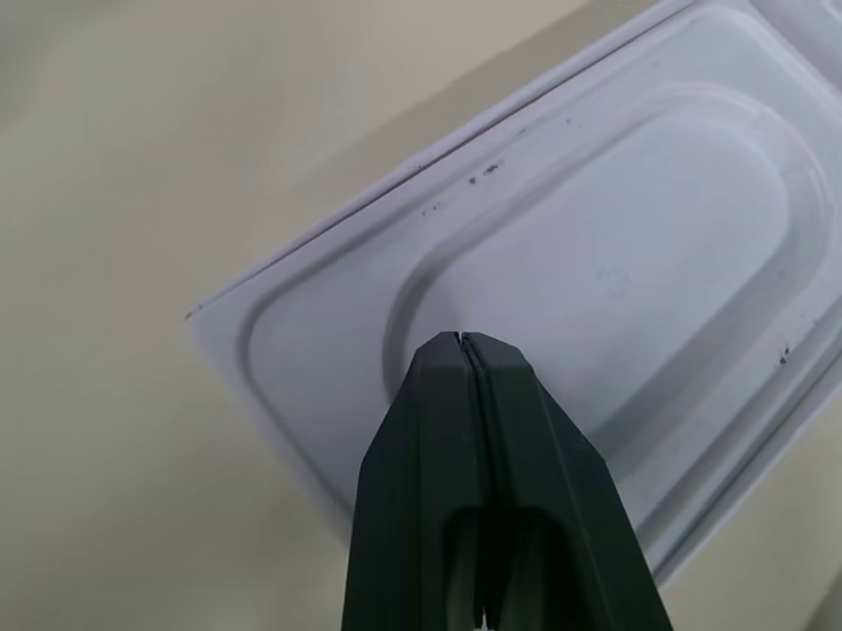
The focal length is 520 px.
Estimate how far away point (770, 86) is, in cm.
13.8
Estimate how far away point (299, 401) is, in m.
0.096
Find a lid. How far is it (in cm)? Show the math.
Pixel: (638, 230)
Opposite edges: (490, 129), (717, 506)
Apparent size = √((717 - 490)² + (506 - 129)²) = 440 px
Physical size ≈ 9.3 cm
Distance = focal length × physical size / apparent size = 520 × 9.3 / 440 = 11.0 cm
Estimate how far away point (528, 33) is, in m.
0.139
